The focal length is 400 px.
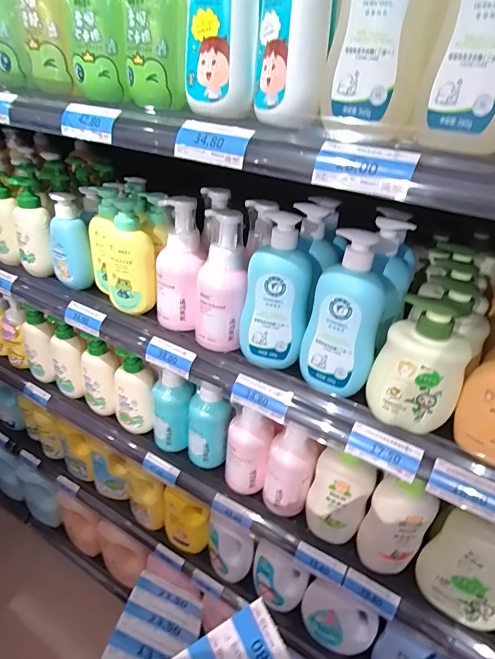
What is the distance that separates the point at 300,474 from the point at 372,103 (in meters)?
0.516

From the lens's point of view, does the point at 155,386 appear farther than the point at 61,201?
Yes

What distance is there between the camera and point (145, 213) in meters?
0.633

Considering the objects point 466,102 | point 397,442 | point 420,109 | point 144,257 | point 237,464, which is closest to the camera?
point 466,102

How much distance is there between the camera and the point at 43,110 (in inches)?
20.85

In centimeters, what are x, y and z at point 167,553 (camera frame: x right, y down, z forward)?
(-19.6, 54.8, 97.6)

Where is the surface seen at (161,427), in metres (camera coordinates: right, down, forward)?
(-0.161, 0.184, 0.749)

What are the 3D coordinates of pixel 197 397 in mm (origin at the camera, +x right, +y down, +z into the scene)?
(-86, 118, 696)

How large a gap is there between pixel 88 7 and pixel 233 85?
18.4cm

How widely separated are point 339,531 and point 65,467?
830 mm

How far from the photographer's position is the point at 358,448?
0.470 m

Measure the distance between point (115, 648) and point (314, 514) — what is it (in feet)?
1.220

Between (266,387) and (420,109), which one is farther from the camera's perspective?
(266,387)

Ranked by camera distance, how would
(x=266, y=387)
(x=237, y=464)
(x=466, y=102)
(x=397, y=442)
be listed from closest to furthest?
(x=466, y=102)
(x=397, y=442)
(x=266, y=387)
(x=237, y=464)

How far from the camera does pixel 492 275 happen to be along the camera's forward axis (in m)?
0.644

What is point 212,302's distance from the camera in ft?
1.769

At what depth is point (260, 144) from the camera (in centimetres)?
37.6

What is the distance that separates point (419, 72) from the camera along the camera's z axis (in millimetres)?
327

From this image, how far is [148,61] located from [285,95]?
0.161 metres

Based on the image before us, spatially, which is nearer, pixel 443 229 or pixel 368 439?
pixel 368 439

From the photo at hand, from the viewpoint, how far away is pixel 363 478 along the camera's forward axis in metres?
0.580

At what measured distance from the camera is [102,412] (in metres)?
0.843

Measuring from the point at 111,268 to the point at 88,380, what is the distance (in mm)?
302
